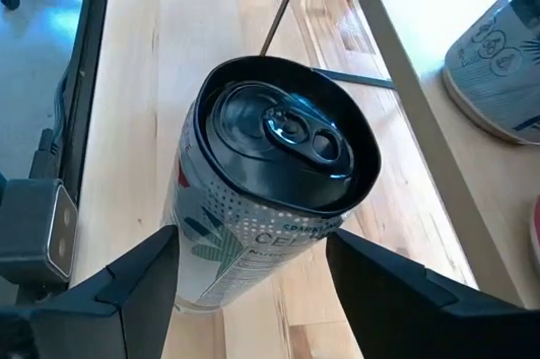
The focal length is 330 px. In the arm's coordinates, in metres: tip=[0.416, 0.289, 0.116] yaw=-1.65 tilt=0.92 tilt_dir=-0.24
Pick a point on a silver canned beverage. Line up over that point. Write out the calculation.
Silver canned beverage: at (277, 168)
Going straight down, the gripper lands at: (262, 238)
Offset right in the image ≈ -0.004 m
Offset up in the image ≈ 0.009 m
Image right, in the arm's axes = (cos(yaw), sin(yaw)) = (cos(-1.65), sin(-1.65)) = (-0.079, -0.997)
Image up, in the arm's axes = (-sin(yaw), cos(yaw)) = (0.997, -0.079)
Move = offset right × image right + offset up × image up = -0.004 × (-0.079, -0.997) + 0.009 × (0.997, -0.079) = (0.009, 0.003) m
New position = tip + move = (0.416, 0.289) + (0.009, 0.003) = (0.425, 0.292) m
Length of the move = √(0.009² + 0.003²) = 0.009 m
Lined up already (within 0.02 m)? 0.009 < 0.02, so yes
